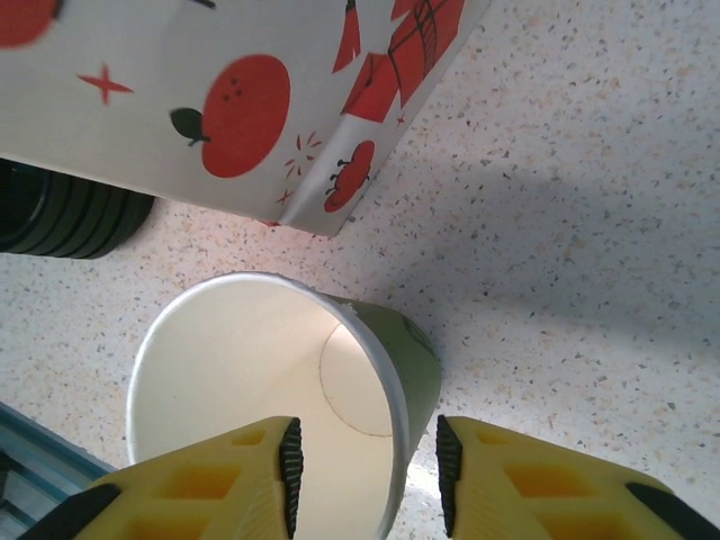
Between the bag seen at (225,101) and the lidless cup seen at (254,354), the more distant from the lens is the lidless cup.
Between the surface at (369,60) and the surface at (554,129), the more distant from the lens is the surface at (554,129).
Between the surface at (639,477) and the surface at (546,106), the more distant from the lens is the surface at (546,106).
Measured in 3D, the distance from the worktop seen at (584,225) to the bag seen at (225,101) is 15 cm.
A string stretched from the lidless cup seen at (254,354) to the surface at (639,477) would measure 14 cm.
Measured from the camera, the surface at (606,25) is 19 cm away.
The worktop seen at (584,225) lies at roughly 19 cm from the camera.
